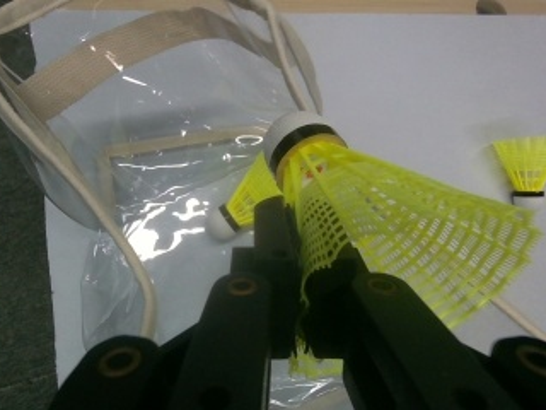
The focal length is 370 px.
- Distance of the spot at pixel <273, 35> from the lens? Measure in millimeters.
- 164 millimeters or so.
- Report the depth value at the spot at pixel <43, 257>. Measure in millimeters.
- It's 900 millimeters away.
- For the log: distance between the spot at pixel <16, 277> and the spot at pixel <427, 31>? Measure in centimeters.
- Straight line: 100.2 centimeters.
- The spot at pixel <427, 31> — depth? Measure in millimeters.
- 438 millimeters from the camera.
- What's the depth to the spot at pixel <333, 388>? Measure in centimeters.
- Close to 30.3 centimeters.
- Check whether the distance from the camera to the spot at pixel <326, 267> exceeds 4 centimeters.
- yes
